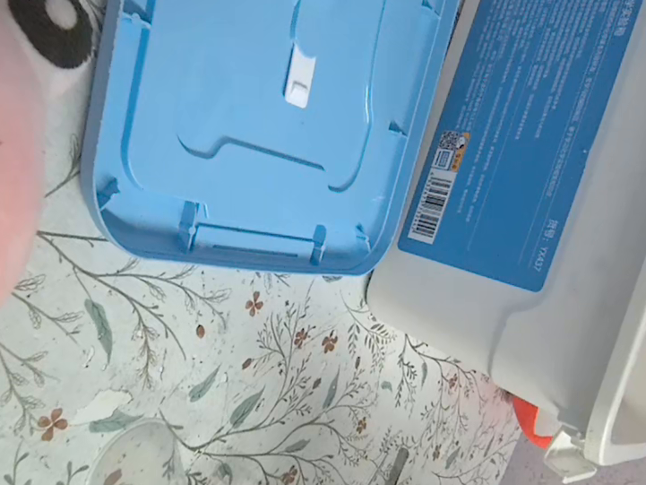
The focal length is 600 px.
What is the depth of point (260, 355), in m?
0.374
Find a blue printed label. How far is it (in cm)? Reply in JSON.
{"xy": [552, 28], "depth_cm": 37.4}
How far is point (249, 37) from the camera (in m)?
0.292
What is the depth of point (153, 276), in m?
0.296
